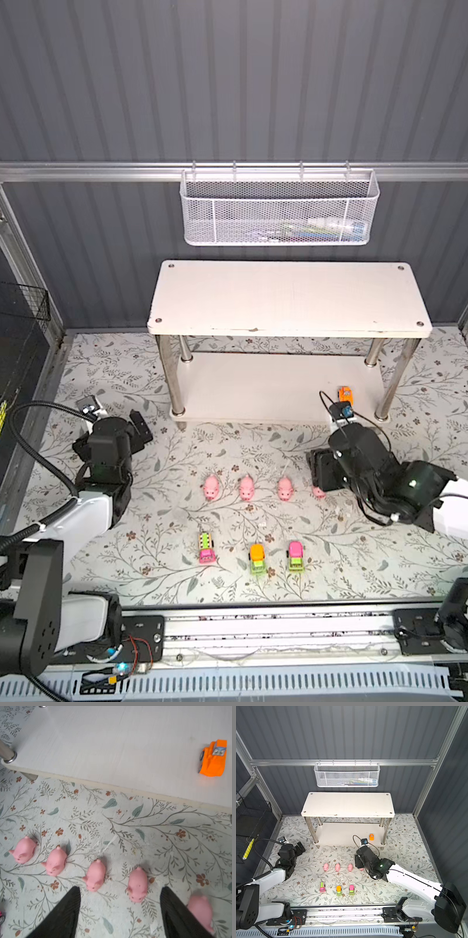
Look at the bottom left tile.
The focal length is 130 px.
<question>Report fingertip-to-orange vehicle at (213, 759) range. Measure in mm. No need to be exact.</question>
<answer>197 millimeters, roughly.</answer>
